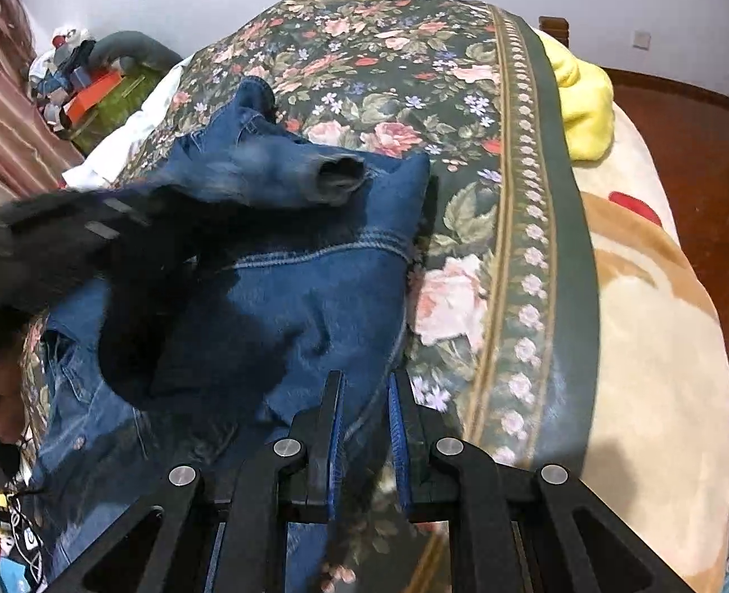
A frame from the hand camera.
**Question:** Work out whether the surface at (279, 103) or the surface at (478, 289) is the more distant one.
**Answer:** the surface at (279, 103)

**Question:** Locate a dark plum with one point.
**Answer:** not in frame

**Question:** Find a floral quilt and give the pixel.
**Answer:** (364, 50)

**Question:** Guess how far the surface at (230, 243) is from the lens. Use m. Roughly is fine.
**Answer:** around 0.20 m

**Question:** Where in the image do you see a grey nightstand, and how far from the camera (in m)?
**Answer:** grey nightstand not found

